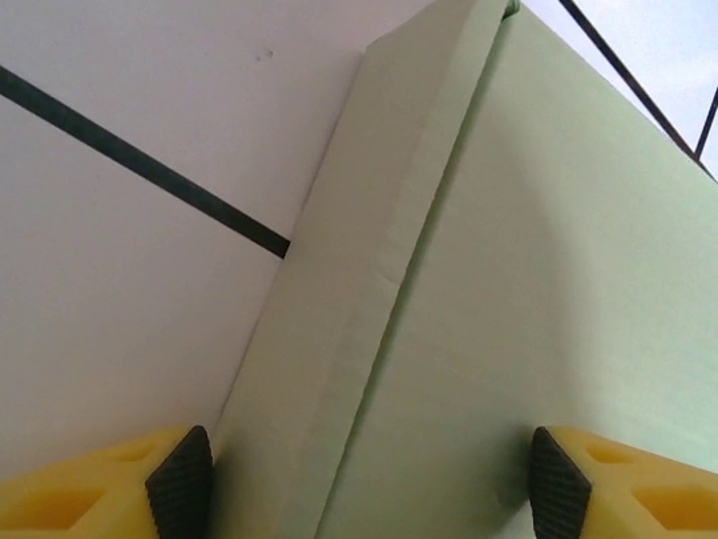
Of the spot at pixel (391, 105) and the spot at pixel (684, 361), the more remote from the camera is the spot at pixel (684, 361).
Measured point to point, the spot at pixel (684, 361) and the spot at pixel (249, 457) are 9.7cm apart.
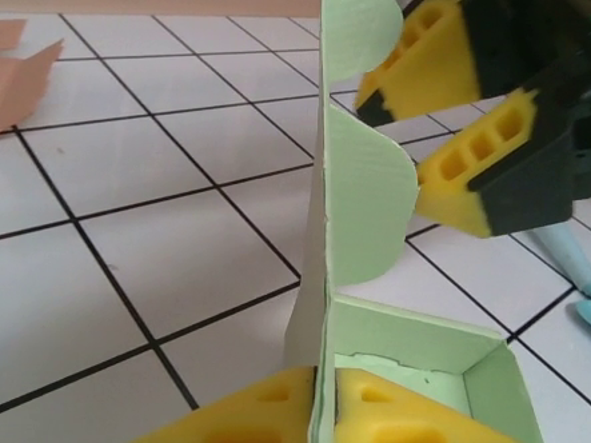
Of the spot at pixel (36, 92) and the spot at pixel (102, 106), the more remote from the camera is the spot at pixel (102, 106).
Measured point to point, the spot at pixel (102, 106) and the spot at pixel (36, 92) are 7.1cm apart.
